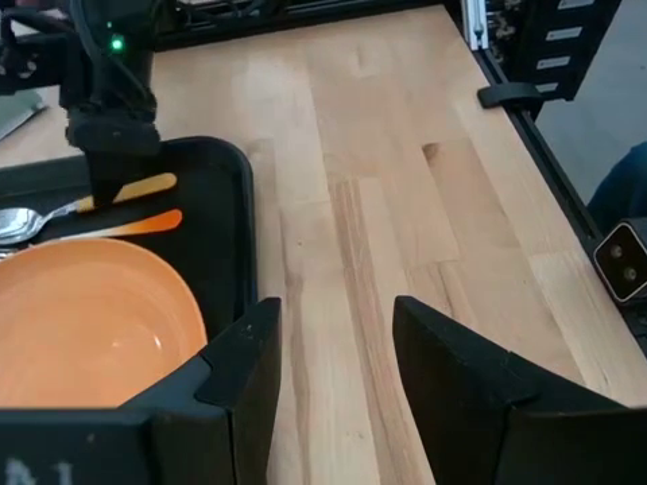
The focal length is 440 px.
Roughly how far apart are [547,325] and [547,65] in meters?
0.472

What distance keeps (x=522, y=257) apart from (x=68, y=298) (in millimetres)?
356

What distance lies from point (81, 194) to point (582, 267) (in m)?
0.441

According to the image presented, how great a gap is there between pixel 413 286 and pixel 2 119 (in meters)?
0.496

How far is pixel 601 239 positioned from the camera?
0.334 metres

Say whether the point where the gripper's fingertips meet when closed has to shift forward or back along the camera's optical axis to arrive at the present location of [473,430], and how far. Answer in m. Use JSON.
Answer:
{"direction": "back", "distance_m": 0.041}

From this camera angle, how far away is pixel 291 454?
0.879 feet

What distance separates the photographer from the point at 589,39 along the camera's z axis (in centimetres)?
60.3

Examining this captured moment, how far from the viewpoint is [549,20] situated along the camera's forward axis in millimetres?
578

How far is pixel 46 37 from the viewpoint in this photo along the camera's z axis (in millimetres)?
279

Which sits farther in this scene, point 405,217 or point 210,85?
point 210,85

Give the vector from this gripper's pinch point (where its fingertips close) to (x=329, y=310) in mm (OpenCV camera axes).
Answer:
(0, 30, 214)

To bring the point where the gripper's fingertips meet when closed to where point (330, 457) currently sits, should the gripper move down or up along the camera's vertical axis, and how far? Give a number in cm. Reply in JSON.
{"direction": "down", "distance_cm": 11.1}

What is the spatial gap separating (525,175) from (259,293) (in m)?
0.245

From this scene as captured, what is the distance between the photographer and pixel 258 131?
44.6cm

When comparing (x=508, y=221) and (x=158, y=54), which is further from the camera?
(x=158, y=54)

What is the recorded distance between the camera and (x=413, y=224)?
36.2cm

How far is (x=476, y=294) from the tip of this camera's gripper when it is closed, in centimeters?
23.7

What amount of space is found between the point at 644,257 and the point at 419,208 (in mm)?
155

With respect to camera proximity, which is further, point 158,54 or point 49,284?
point 158,54

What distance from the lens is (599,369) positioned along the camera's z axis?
283mm

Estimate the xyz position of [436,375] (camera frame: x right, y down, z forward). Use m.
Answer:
(0.021, 0.025, 0.082)

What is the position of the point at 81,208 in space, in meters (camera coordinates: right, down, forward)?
(-0.230, -0.033, 0.401)

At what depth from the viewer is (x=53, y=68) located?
0.287 meters

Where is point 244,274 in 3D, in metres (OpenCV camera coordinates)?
(-0.061, 0.024, 0.331)

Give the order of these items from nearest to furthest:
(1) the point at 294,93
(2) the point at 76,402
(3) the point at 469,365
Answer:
(3) the point at 469,365 → (2) the point at 76,402 → (1) the point at 294,93

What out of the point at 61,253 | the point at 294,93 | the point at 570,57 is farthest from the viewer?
the point at 570,57
